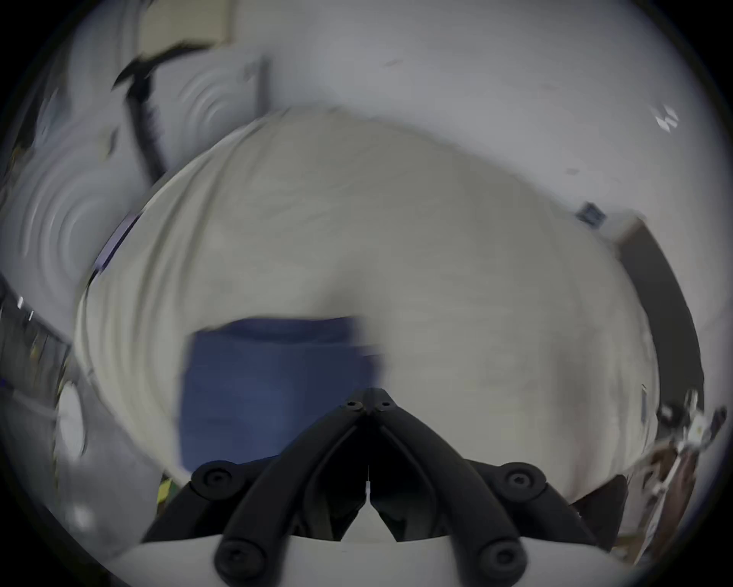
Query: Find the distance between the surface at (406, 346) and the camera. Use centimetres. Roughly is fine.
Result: Around 30 centimetres.
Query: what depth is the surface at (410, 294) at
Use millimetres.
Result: Around 366 millimetres.
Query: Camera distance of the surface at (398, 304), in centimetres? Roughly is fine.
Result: Around 35 centimetres.
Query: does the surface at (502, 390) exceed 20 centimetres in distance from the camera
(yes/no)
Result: Yes.
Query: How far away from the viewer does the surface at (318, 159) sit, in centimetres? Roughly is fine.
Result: Around 64 centimetres.
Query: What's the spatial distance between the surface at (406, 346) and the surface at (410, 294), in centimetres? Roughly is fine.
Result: Around 10 centimetres.
